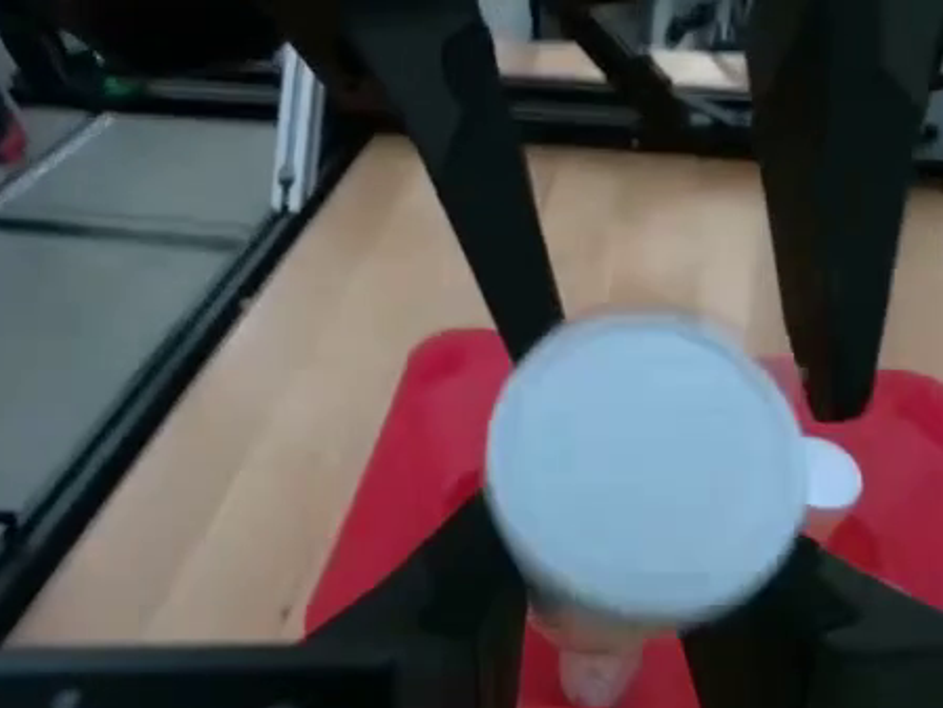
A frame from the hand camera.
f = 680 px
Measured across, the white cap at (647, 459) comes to 0.03 m.
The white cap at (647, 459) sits 0.05 m from the camera.
